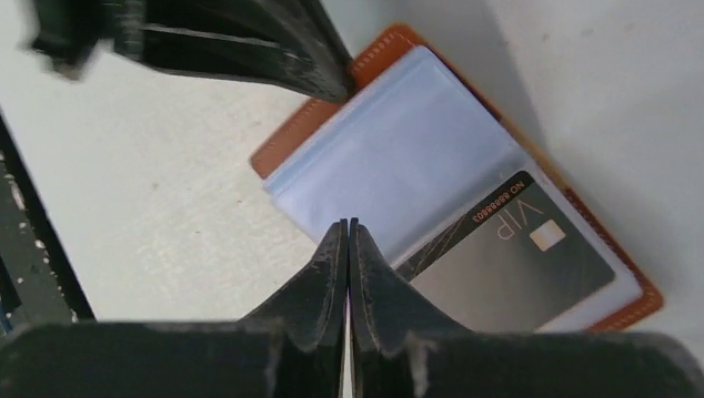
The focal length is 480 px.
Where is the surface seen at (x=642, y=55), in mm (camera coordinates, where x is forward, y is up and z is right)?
(183, 56, 114)

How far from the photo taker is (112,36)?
0.509 feet

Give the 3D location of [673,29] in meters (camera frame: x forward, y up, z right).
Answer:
(0.178, 0.065, 0.123)

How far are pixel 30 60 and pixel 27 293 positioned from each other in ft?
0.496

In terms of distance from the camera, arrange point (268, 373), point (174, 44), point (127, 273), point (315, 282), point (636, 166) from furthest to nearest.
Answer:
point (127, 273), point (636, 166), point (174, 44), point (315, 282), point (268, 373)

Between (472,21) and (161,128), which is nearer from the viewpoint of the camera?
(472,21)

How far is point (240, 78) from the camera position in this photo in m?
0.183

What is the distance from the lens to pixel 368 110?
0.187 m

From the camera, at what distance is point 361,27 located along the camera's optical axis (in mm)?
218

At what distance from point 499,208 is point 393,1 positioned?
10.3 centimetres

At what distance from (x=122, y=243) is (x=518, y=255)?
0.224 meters

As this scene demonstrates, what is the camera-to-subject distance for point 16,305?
1.055 ft

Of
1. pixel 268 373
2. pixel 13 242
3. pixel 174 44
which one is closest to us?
pixel 268 373

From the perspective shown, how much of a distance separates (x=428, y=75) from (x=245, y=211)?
12.4 centimetres

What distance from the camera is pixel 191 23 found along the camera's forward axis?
6.21 inches

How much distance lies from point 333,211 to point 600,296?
0.370ft

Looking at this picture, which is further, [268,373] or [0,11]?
[0,11]

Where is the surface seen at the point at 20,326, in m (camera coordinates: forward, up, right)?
(0.322, -0.085, -0.222)

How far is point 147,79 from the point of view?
262 mm

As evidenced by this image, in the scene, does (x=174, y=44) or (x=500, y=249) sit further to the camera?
(x=500, y=249)

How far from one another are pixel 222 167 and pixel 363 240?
0.149 metres

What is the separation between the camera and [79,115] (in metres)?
0.281

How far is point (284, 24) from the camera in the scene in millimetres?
157
